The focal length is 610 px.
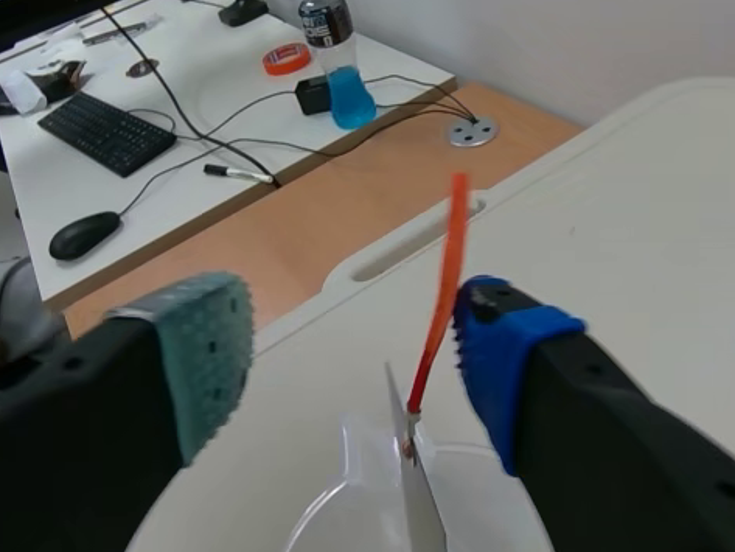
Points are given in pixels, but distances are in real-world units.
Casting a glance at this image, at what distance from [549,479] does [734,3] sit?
62.5 centimetres

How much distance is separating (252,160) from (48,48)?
1.04 metres

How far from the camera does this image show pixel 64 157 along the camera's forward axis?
1.14 meters

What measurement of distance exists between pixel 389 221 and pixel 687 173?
17.08 inches

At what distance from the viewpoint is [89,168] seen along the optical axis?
1.08 metres

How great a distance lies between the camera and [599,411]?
66mm

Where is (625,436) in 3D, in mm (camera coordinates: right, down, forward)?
(27, 17, 61)

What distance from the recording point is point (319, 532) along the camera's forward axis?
0.28 metres

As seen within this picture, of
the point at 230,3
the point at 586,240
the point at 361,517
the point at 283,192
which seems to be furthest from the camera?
the point at 230,3

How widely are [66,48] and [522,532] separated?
1728 mm

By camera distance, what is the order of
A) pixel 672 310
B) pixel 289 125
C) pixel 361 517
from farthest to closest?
pixel 289 125, pixel 672 310, pixel 361 517

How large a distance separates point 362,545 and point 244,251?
1.914 feet

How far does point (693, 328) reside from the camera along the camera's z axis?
0.997 ft

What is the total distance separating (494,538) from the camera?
10.10 inches

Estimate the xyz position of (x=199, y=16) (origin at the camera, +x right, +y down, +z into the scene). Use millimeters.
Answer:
(-410, -636, 1519)

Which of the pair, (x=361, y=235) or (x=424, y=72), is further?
(x=424, y=72)

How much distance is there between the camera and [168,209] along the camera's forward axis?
913 millimetres

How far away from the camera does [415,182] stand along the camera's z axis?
2.689ft

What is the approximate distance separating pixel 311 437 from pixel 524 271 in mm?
155

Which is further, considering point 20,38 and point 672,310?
point 20,38

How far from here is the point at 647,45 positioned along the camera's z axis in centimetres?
65.0

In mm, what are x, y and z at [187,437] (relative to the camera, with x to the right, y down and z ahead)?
(-27, 24, 93)

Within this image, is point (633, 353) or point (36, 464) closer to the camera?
point (36, 464)
